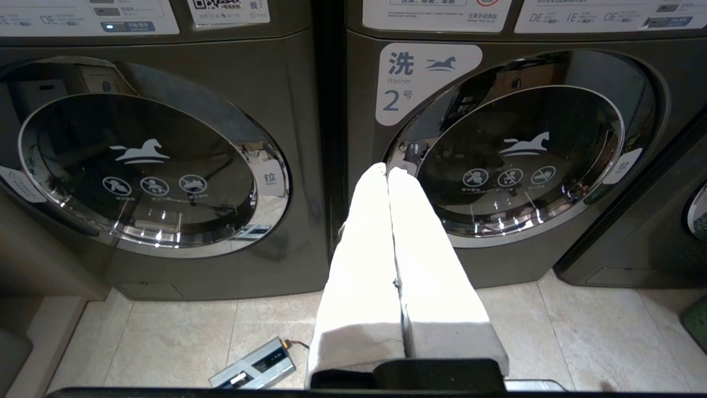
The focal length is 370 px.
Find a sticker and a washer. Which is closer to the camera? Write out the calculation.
Sticker: at (421, 67), depth ≈ 53.8 cm
Washer: at (521, 98), depth ≈ 61.0 cm
Compare the depths: 53.8 < 61.0
Answer: sticker
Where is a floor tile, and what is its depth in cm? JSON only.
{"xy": [615, 350], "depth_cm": 109.0}
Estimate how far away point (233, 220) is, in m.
0.83
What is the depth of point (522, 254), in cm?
104.0
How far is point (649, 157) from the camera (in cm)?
75.5
